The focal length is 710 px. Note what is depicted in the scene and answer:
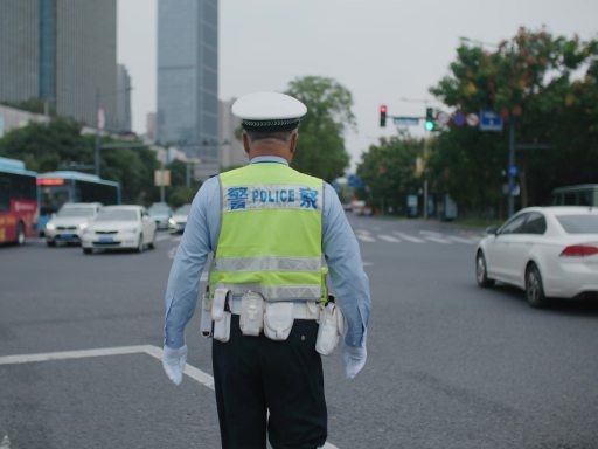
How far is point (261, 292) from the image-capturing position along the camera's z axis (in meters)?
2.73

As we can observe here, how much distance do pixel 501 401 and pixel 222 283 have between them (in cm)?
322

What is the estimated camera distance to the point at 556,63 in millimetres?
37474

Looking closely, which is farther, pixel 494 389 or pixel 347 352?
pixel 494 389

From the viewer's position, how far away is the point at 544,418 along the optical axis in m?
4.88

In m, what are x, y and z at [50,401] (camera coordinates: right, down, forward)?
(-1.80, 1.28, 5.12)

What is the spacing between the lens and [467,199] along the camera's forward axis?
2469 inches

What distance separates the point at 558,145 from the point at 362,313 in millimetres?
39742

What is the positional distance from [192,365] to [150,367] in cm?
37

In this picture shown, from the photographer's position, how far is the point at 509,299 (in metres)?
11.2

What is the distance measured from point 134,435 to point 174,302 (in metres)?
1.91

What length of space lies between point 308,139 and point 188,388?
240ft

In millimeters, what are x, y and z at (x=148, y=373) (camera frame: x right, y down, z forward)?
(-1274, 1264, 6021)

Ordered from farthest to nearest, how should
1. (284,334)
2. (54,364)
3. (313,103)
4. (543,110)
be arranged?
(313,103)
(543,110)
(54,364)
(284,334)

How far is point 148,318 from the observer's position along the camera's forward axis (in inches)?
352

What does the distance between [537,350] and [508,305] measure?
3393 millimetres

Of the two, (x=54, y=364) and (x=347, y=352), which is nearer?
(x=347, y=352)

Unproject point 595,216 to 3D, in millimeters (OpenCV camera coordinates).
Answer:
(4274, -110, 10528)

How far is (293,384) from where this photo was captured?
2666mm

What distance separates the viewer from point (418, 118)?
32.6m

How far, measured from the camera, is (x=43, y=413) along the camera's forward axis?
15.8 feet

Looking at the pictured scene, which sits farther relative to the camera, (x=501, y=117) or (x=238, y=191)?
(x=501, y=117)

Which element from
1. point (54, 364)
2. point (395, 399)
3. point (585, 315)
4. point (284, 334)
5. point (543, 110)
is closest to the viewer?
point (284, 334)
